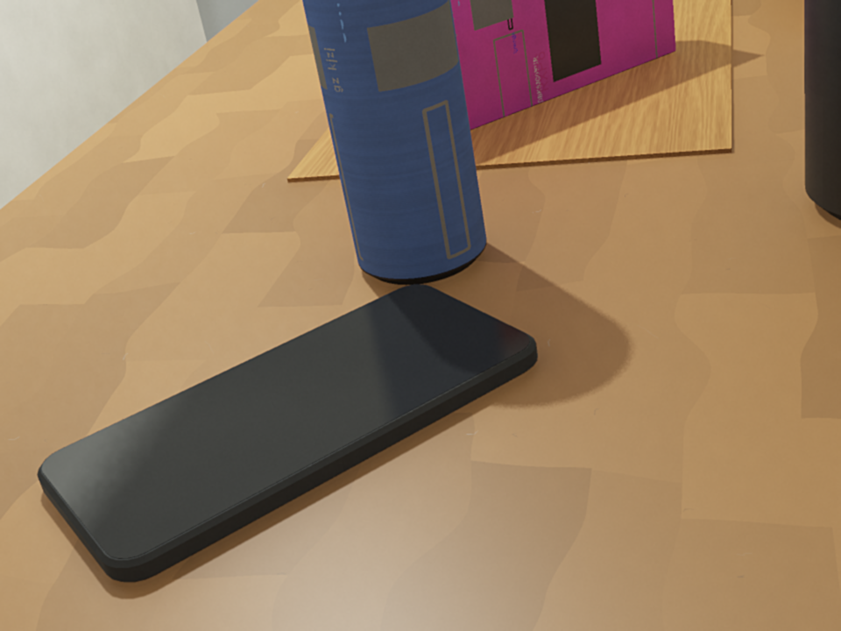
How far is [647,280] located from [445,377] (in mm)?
97

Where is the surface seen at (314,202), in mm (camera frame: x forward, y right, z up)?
(538, -50, 53)

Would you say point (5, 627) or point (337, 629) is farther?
point (5, 627)

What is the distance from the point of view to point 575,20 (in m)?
0.595

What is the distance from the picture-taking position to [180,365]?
419mm

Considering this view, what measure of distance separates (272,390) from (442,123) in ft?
0.386

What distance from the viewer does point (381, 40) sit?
39.5 cm

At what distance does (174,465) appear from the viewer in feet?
1.139

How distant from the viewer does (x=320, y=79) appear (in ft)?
1.379

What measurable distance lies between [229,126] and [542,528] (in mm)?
419

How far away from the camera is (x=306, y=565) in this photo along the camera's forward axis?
12.16 inches

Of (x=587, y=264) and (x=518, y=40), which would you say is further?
(x=518, y=40)

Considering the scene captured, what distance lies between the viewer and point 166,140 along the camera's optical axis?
660 millimetres

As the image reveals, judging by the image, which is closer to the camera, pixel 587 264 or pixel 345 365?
pixel 345 365

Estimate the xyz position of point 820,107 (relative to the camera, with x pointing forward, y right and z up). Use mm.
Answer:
(415, 146, 76)

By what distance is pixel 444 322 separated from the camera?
39.8cm

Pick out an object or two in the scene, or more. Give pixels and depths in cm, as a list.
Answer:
- phone [276, 427]: 35.7 cm

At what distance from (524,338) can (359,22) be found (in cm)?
12.3
